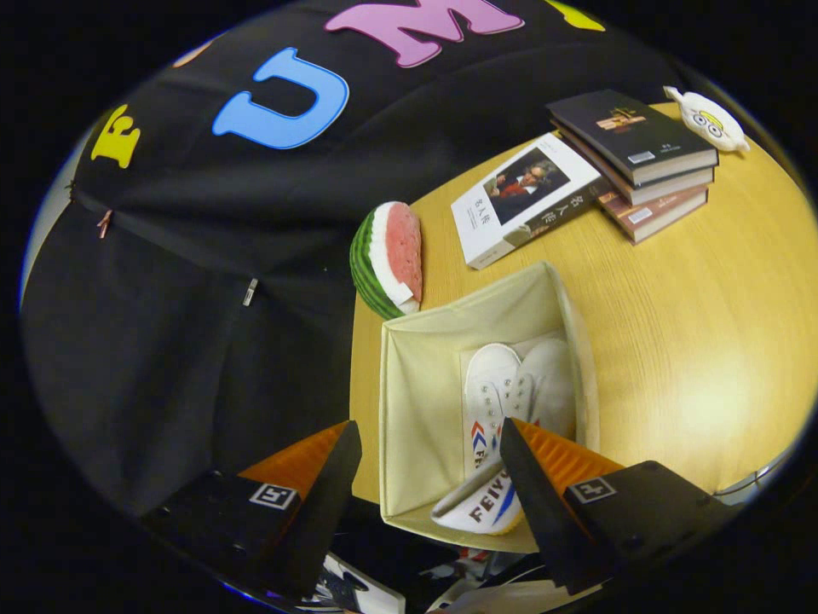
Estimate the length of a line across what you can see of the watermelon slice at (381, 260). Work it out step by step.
Real size ≈ 14.4 cm
Edge pixels: (349, 261), (421, 259)
Size in pixels = sqrt((421 - 349)^2 + (261 - 259)^2) = 72 px
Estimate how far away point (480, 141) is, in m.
0.591
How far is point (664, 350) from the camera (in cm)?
25.1
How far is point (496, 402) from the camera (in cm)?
36.2
